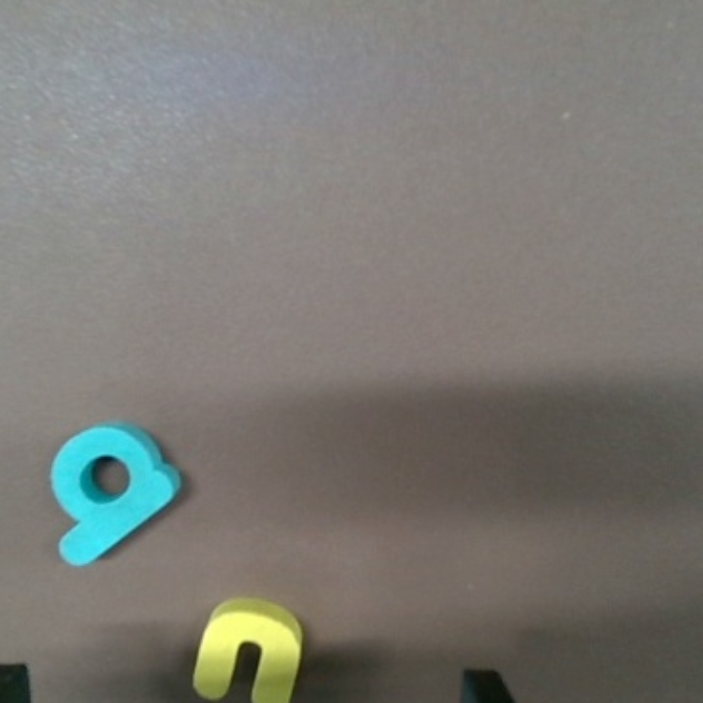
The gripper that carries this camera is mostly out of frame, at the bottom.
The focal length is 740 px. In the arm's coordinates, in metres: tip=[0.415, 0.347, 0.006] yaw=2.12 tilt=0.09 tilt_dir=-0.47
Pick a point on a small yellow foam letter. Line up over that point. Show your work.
Small yellow foam letter: at (239, 623)
Going straight down, the gripper lands at: (256, 670)
Gap right in the image ≈ -0.004 m
Gap up in the image ≈ 0.012 m
Image right, in the arm's axes = (cos(yaw), sin(yaw)) = (cos(2.12), sin(2.12)) = (-0.522, 0.853)
Image up, in the arm's axes = (-sin(yaw), cos(yaw)) = (-0.853, -0.522)
Move = gap right × image right + gap up × image up = -0.004 × (-0.522, 0.853) + 0.012 × (-0.853, -0.522) = (-0.008, -0.010) m
New position = tip + move = (0.415, 0.347) + (-0.008, -0.010) = (0.407, 0.337) m
Distance to move = √((-0.008)² + (-0.010)²) = 0.013 m
Already lined up (within 0.02 m)? 0.013 < 0.02, so yes
